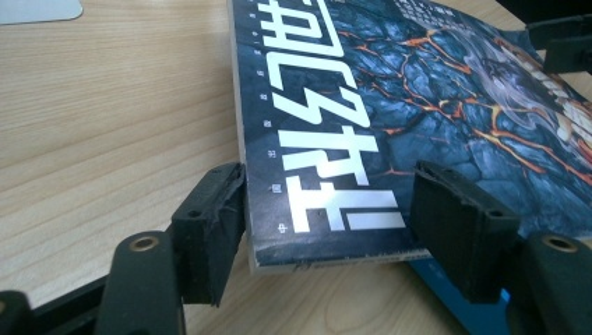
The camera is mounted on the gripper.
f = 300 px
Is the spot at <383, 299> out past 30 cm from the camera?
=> No.
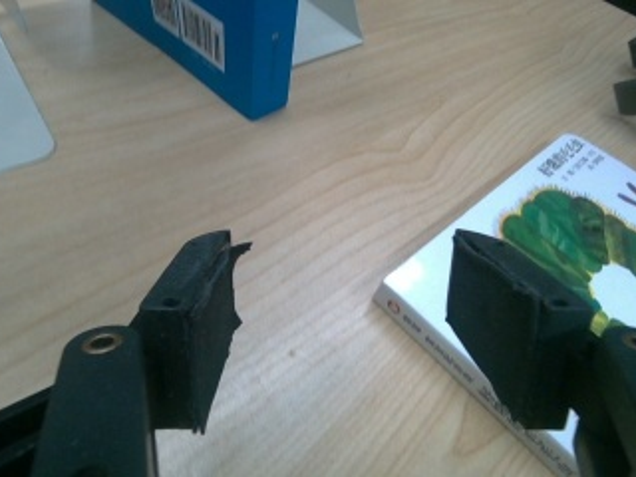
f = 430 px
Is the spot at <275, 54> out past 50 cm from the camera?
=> No.
